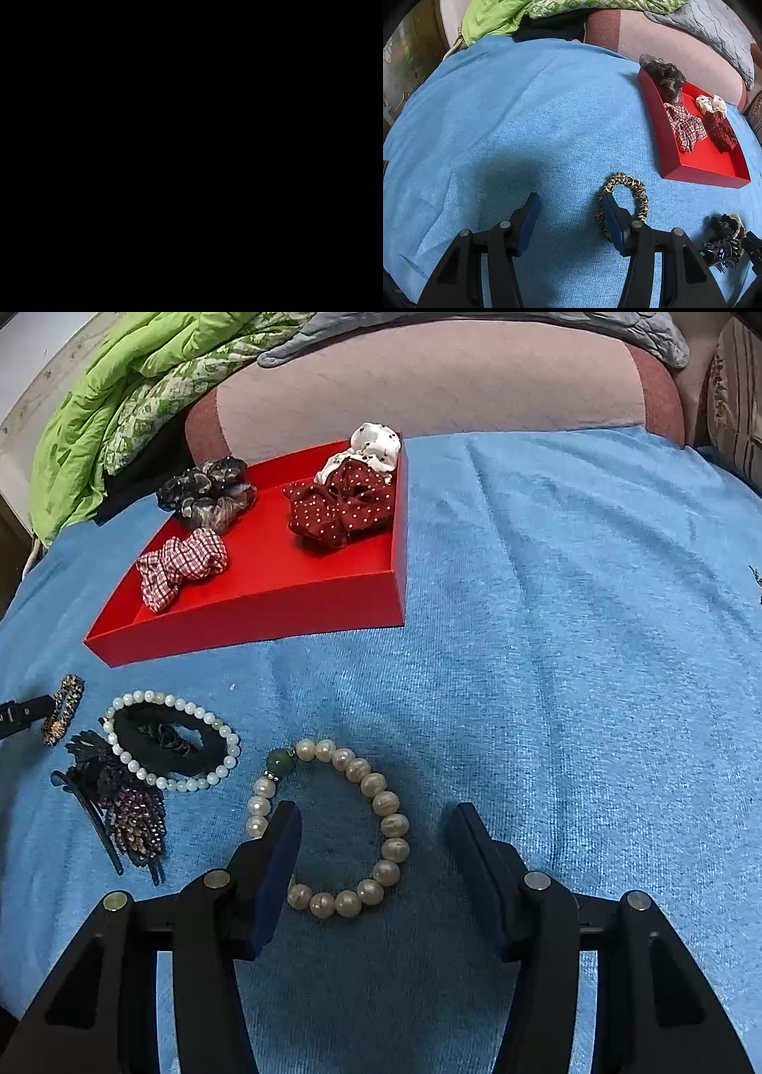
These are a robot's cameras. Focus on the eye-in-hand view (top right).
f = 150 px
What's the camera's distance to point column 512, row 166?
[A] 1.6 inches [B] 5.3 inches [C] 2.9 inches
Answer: [B] 5.3 inches
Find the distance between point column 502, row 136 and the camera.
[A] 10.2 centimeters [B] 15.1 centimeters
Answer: [B] 15.1 centimeters
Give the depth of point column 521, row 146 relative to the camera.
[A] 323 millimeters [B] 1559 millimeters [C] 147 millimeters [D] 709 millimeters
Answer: [C] 147 millimeters
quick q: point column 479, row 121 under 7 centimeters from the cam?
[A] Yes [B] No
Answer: [B] No
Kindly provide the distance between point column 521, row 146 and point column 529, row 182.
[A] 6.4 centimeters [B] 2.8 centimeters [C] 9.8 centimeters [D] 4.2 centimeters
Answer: [D] 4.2 centimeters
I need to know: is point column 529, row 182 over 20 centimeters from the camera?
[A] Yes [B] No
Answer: [B] No
